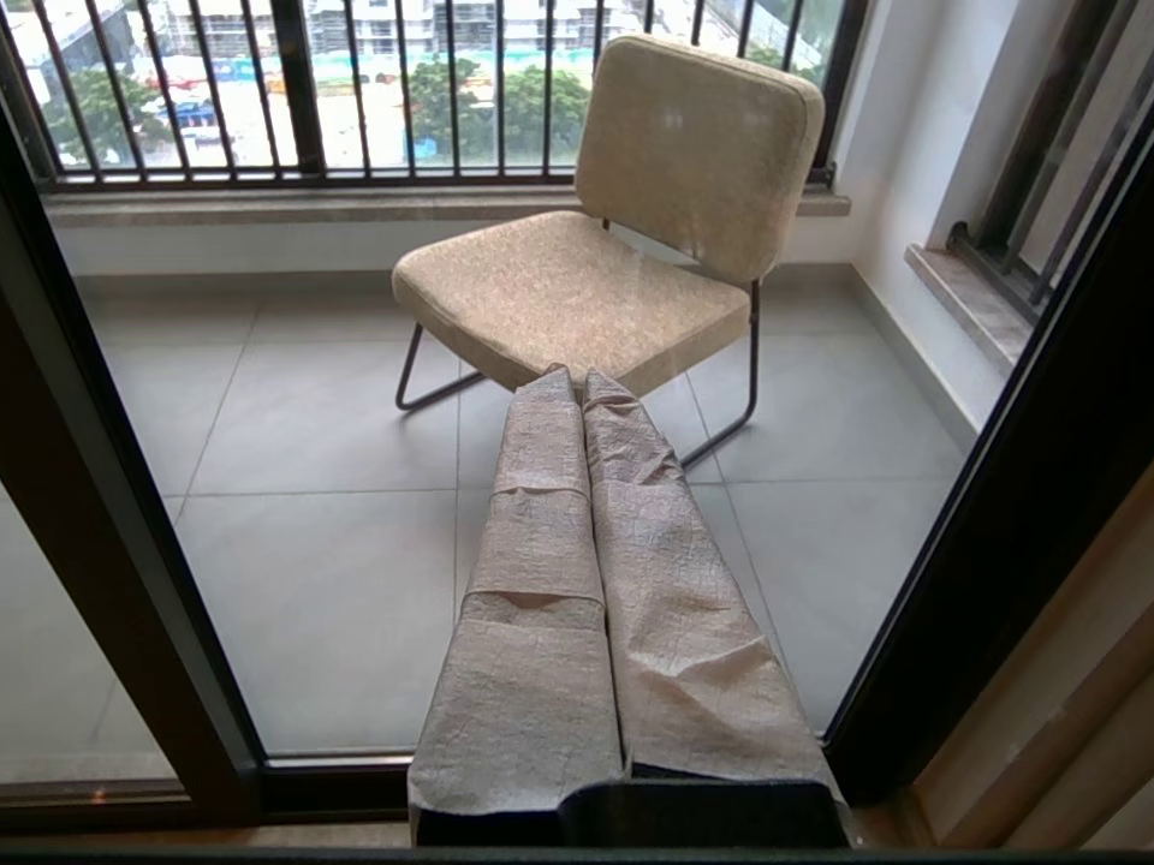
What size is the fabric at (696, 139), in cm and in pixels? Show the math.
Physical span ≈ 38.6 cm
Edges: (663, 242), (723, 57)
Apparent span = √((723 − 663)² + (242 − 57)²) = 194 px
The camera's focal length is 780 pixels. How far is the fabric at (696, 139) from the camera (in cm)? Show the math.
Distance = focal length × physical span ÷ apparent span = 780 × 38.6 ÷ 194 = 155.2 cm
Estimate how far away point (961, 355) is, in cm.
175.9
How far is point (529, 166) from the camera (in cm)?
216.3
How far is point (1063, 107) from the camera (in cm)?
159.5
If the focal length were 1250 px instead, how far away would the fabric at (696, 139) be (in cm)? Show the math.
Distance = focal length × physical span ÷ apparent span = 1250 × 38.6 ÷ 194 = 248.7 cm
